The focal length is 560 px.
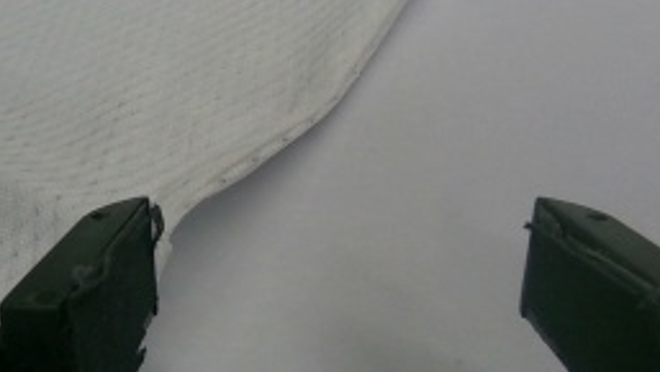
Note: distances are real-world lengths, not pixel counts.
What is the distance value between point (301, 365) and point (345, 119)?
84 millimetres

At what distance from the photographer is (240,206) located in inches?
6.72

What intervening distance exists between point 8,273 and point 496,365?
13.8 cm

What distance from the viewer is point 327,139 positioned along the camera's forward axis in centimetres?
18.6

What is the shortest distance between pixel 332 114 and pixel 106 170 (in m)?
0.077

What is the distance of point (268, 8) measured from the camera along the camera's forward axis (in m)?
0.218

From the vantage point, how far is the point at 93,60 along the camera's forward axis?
0.202m

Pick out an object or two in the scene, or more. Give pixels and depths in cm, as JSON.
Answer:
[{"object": "bare mat", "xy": [522, 88], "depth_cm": 20.0}]

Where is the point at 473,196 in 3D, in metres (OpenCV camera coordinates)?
(0.044, 0.003, 0.176)

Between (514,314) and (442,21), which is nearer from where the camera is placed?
(514,314)

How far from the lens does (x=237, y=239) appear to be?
16.5 cm

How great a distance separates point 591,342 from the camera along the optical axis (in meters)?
0.084

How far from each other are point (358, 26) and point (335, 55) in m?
0.017

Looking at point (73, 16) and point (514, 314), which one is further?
point (73, 16)

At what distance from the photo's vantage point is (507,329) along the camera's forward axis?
0.507ft

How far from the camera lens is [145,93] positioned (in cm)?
19.4

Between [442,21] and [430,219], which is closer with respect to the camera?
[430,219]

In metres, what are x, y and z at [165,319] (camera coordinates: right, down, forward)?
(-0.046, 0.037, 0.150)
